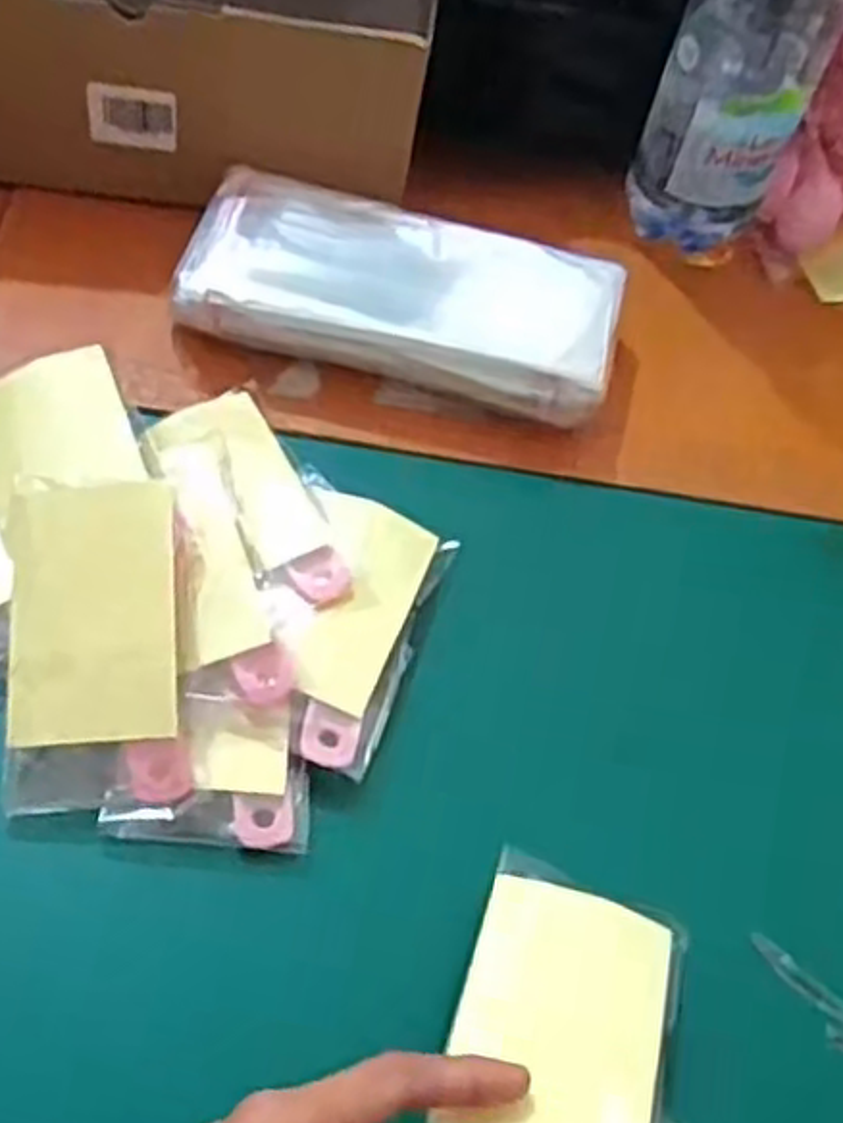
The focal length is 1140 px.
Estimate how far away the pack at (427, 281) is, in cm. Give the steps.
Opposite edges: (187, 246), (613, 355)
True size ~ 19.7 cm
Size in the image = sqrt((613 - 187)**2 + (355 - 246)**2) = 440 px
Depth = focal length * true size / size in the image = 1140 * 19.7 / 440 = 51.0 cm
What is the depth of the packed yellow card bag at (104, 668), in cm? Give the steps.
Opposite edges: (93, 484), (93, 810)
True size ~ 11.6 cm
Size in the image = 810 - 484 = 326 px
Depth = focal length * true size / size in the image = 1140 * 11.6 / 326 = 40.6 cm
